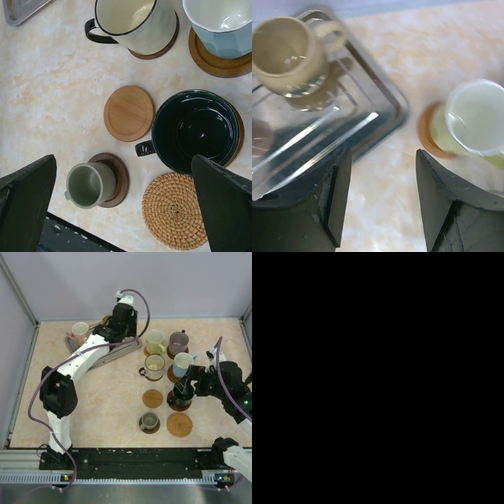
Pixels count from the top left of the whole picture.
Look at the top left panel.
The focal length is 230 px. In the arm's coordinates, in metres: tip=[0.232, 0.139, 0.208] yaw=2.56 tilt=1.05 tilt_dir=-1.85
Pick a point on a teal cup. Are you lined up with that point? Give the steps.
Teal cup: pixel (196, 128)
Spot straight below the gripper: (177, 156)
Gap right in the picture ≈ 0.014 m
Gap up in the picture ≈ 0.038 m
Picture right, in the arm's axes = (cos(yaw), sin(yaw)) = (cos(2.56), sin(2.56)) = (-0.836, 0.549)
Picture up, in the arm's axes = (-sin(yaw), cos(yaw)) = (-0.549, -0.836)
Move = gap right * picture right + gap up * picture up = 0.014 * (-0.836, 0.549) + 0.038 * (-0.549, -0.836) = (-0.033, -0.024) m
New position = tip + move = (0.232, 0.139) + (-0.033, -0.024) = (0.199, 0.115) m
Length of the move = sqrt((-0.033)^2 + (-0.024)^2) = 0.041 m
Lined up (within 0.02 m)? 0.041 >= 0.02, so no
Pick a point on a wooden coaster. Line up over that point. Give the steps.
Wooden coaster: pixel (128, 113)
Spot straight below the gripper: (177, 156)
Gap right in the picture ≈ -0.092 m
Gap up in the picture ≈ 0.067 m
Picture right, in the arm's axes = (cos(yaw), sin(yaw)) = (cos(2.56), sin(2.56)) = (-0.836, 0.549)
Picture up, in the arm's axes = (-sin(yaw), cos(yaw)) = (-0.549, -0.836)
Move = gap right * picture right + gap up * picture up = -0.092 * (-0.836, 0.549) + 0.067 * (-0.549, -0.836) = (0.040, -0.107) m
New position = tip + move = (0.232, 0.139) + (0.040, -0.107) = (0.272, 0.032) m
Length of the move = sqrt(0.040^2 + (-0.107)^2) = 0.114 m
Lined up before the move (within 0.02 m)? 0.114 >= 0.02, so no
